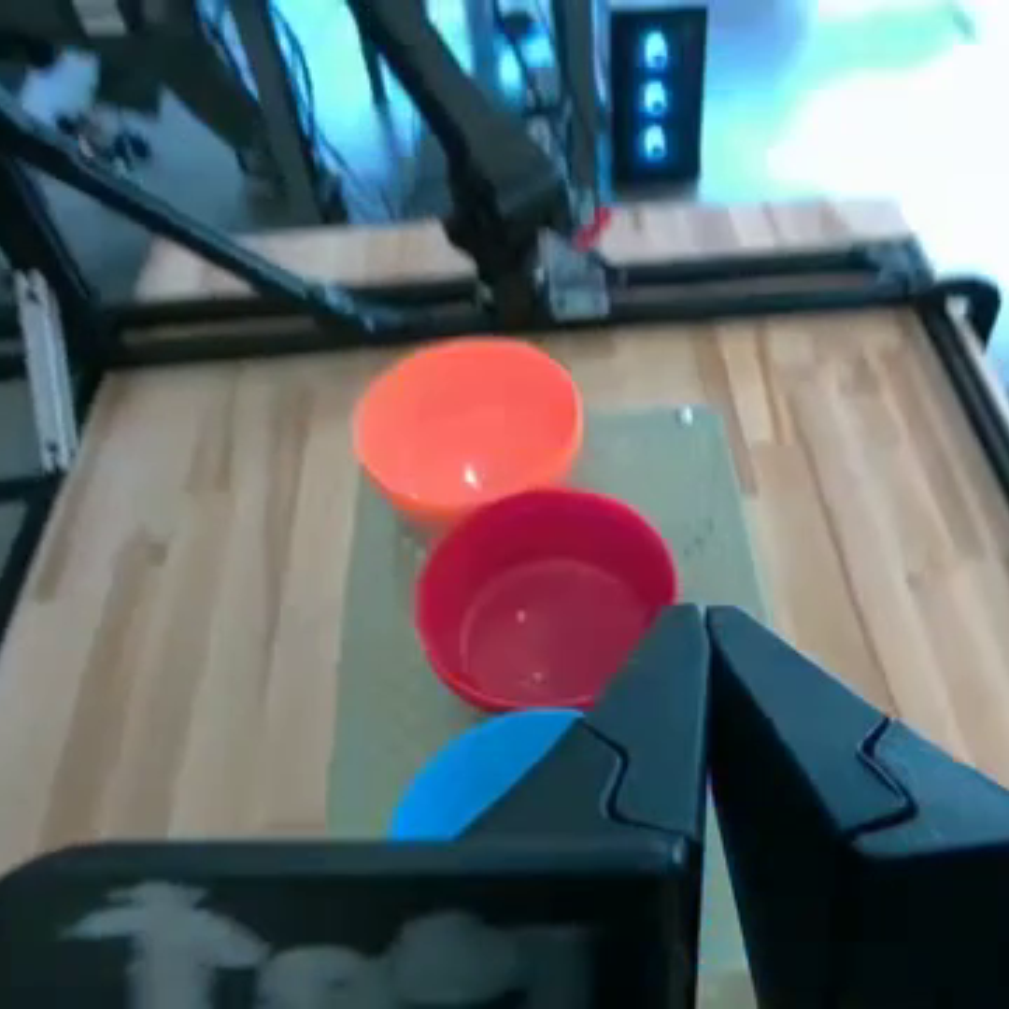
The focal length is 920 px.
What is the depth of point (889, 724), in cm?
7.5
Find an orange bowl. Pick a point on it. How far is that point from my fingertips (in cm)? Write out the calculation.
Where the fingertips would meet: pixel (722, 657), depth ≈ 10.9 cm
Orange bowl: pixel (466, 419), depth ≈ 52.6 cm
Forward = object depth - fingertip depth = 52.6 - 10.9 = 41.7 cm
Right of the fingertips ≈ -10.6 cm
Down from the fingertips ≈ -6.6 cm
Total distance = √(forward² + right² + down²) = √(41.7² + (-10.6)² + (-6.6)²) = 43.5 cm
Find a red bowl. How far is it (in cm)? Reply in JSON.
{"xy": [547, 573], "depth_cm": 47.2}
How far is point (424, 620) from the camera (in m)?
0.41
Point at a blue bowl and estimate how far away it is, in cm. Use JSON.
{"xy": [486, 758], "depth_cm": 37.4}
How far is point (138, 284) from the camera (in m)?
0.88
